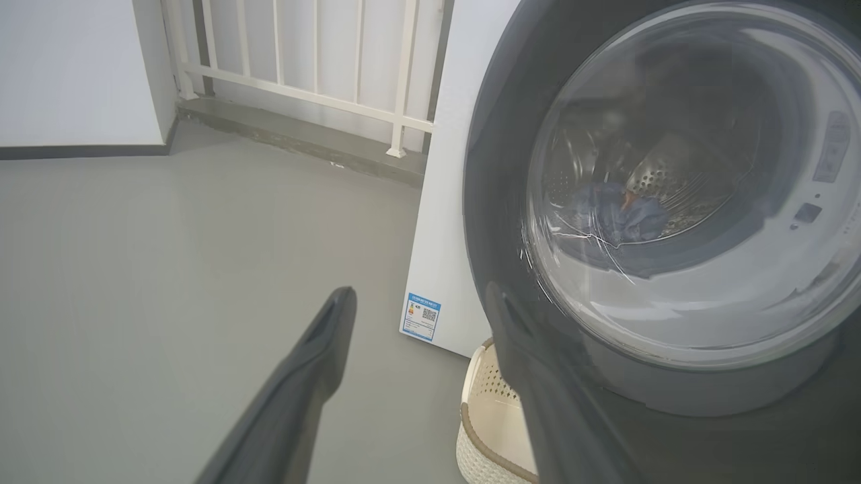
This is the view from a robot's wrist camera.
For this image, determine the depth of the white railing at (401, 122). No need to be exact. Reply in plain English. The white railing at (401, 122) sits about 118 cm away.
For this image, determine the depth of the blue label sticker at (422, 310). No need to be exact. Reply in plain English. The blue label sticker at (422, 310) sits about 61 cm away.
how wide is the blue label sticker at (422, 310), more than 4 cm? yes
